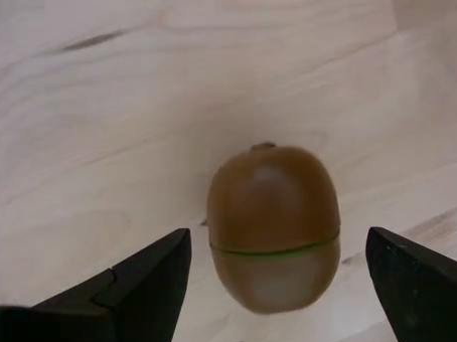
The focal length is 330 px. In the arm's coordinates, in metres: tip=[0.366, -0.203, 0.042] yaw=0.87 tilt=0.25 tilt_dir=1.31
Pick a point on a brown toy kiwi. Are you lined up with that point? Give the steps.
Brown toy kiwi: pixel (273, 236)
Spot straight below the gripper: (270, 241)
Gap right in the image ≈ 0.001 m
Gap up in the image ≈ 0.001 m
Image right, in the arm's axes = (cos(yaw), sin(yaw)) = (cos(0.87), sin(0.87)) = (0.645, 0.764)
Image up, in the arm's axes = (-sin(yaw), cos(yaw)) = (-0.764, 0.645)
Move = gap right × image right + gap up × image up = 0.001 × (0.645, 0.764) + 0.001 × (-0.764, 0.645) = (0.000, 0.001) m
New position = tip + move = (0.366, -0.203) + (0.000, 0.001) = (0.366, -0.202) m
Length of the move = √(0.000² + 0.001²) = 0.001 m
Lined up (within 0.02 m)? 0.001 < 0.02, so yes
